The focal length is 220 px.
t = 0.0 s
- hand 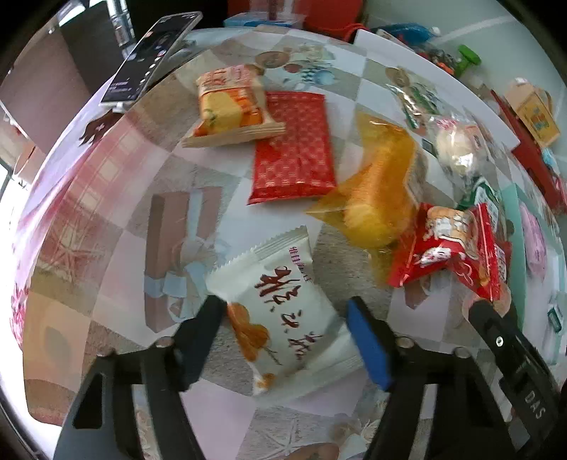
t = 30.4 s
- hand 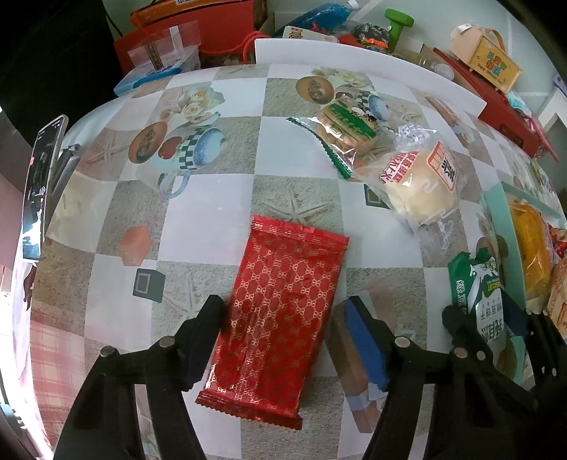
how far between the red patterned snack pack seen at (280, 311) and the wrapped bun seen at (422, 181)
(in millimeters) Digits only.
107

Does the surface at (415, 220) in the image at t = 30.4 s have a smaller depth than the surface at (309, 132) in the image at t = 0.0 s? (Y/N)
Y

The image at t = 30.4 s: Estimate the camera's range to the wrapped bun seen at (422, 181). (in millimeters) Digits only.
102

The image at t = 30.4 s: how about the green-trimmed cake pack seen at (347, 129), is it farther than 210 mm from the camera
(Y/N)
N

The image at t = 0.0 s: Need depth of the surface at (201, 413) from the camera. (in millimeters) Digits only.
97

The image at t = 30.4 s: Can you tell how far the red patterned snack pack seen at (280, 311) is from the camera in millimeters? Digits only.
108

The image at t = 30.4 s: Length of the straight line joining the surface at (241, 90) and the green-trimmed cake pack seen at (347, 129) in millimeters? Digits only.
118

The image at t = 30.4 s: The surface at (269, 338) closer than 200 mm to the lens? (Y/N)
Y

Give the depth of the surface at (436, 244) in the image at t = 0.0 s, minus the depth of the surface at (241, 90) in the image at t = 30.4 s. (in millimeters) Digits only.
-77

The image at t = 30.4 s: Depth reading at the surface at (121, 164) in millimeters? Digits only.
149

